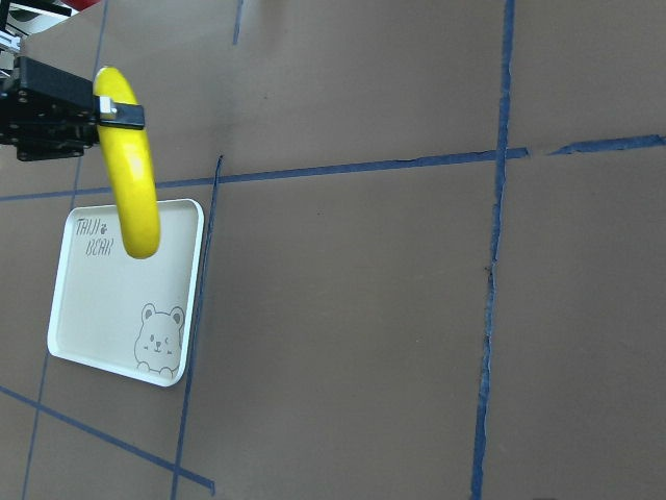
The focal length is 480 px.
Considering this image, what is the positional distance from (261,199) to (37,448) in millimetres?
640

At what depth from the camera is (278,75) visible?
0.648 m

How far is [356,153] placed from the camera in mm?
555

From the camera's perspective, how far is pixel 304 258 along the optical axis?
22.69 inches

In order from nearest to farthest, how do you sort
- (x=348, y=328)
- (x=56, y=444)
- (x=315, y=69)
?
1. (x=348, y=328)
2. (x=315, y=69)
3. (x=56, y=444)

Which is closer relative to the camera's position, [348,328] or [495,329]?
[495,329]

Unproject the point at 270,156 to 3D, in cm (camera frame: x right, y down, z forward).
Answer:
(-8.5, -12.1, 63.4)

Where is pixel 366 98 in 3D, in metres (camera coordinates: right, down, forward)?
(0.038, -0.174, 0.558)

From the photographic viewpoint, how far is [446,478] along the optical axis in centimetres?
44.0

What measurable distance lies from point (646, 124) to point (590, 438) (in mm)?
257

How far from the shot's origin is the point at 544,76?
0.445 meters

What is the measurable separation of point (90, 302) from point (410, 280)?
59.9 cm

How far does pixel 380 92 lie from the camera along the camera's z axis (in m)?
0.549

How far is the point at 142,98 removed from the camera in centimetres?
83.3

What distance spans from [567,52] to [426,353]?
30.8 cm

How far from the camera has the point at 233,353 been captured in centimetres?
61.9

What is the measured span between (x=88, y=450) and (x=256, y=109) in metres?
0.593

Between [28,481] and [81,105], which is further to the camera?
[28,481]

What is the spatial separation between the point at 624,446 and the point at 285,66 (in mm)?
561

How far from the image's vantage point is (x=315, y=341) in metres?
0.548

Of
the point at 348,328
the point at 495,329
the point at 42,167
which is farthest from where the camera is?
the point at 42,167

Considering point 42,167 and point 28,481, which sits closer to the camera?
point 28,481

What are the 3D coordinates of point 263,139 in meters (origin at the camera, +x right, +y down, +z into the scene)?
(-0.095, -0.147, 0.646)
